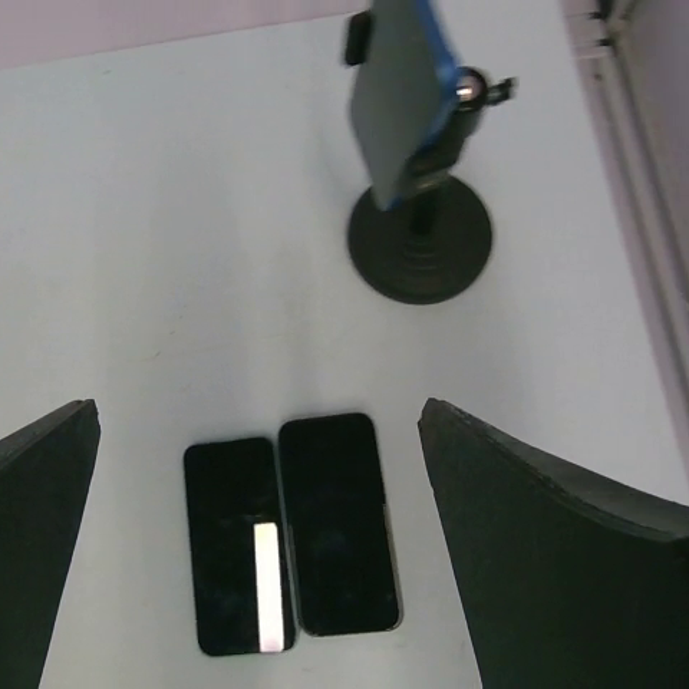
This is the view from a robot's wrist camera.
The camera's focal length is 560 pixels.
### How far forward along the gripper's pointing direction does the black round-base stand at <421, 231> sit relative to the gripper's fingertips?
25.3 cm forward.

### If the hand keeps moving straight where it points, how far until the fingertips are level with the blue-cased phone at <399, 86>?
Close to 17.1 cm.

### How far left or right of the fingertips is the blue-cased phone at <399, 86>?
For the blue-cased phone at <399, 86>: 6.4 cm to the right.

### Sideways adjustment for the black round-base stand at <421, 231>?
12.1 cm to the right to line up with the black round-base stand at <421, 231>.

